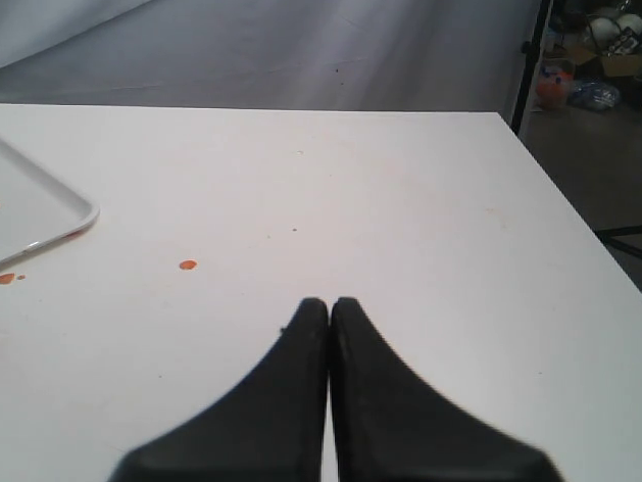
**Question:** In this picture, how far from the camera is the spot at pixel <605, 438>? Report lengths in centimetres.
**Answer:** roughly 31.0 centimetres

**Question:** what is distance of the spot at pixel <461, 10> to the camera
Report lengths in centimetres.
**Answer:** roughly 114.7 centimetres

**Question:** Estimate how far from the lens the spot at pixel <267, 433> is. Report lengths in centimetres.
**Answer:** roughly 6.3 centimetres

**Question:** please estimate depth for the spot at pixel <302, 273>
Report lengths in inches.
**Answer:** roughly 16.5 inches

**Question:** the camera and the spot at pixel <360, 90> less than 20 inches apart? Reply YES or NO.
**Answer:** NO

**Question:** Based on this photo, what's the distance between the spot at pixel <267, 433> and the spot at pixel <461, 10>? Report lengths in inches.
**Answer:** roughly 49.7 inches

